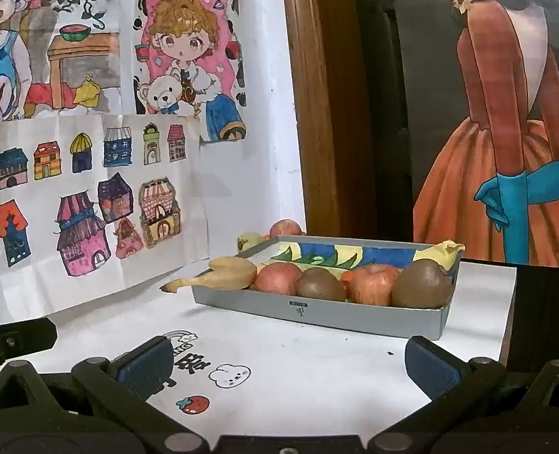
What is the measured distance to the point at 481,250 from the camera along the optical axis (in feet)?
2.566

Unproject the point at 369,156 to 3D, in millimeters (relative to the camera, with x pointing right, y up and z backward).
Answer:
(220, 176, -857)

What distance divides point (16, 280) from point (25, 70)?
280 millimetres

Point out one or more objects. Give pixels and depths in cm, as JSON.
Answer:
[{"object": "small yellow-green fruit", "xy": [248, 241], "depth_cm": 69.7}, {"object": "pale yellow banana", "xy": [220, 277], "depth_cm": 42.4}, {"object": "white wall", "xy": [276, 138], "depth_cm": 78.5}, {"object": "shallow grey metal tray", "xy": [333, 313], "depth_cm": 39.3}]

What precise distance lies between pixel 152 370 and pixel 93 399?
0.040m

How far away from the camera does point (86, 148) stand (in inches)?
17.49

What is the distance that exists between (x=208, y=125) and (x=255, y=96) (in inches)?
6.06

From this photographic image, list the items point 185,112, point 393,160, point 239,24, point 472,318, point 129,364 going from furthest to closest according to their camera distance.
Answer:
point 393,160 → point 239,24 → point 185,112 → point 472,318 → point 129,364

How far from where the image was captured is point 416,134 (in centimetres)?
81.2

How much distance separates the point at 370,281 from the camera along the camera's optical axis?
39.9 cm

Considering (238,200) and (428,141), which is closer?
(238,200)

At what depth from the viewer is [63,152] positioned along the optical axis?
0.416m

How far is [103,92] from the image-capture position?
0.462 m

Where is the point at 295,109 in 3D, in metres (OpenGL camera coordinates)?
(0.033, 0.252, -0.738)

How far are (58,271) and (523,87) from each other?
3.149 feet

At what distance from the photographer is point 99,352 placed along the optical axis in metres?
0.385

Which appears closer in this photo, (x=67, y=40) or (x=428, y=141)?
(x=67, y=40)

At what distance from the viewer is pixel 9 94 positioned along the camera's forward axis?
0.344m
